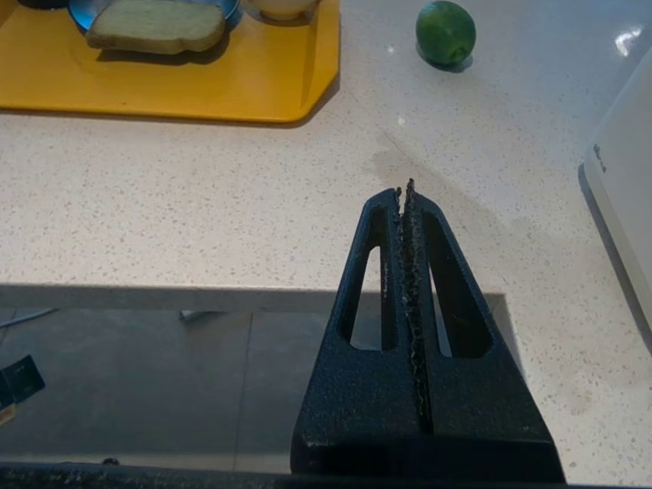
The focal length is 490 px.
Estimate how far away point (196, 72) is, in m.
0.54
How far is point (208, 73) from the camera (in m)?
0.54
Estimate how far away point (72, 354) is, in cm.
120.9
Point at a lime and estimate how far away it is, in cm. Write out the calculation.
Pixel: (446, 31)
Endpoints: (438, 68), (451, 2)
Apparent span = sqrt((451 - 438)^2 + (68 - 2)^2) = 67 px
True span: about 7.4 cm
Depth = focal length * true span / apparent span = 490 * 7.4 / 67 = 54.1 cm
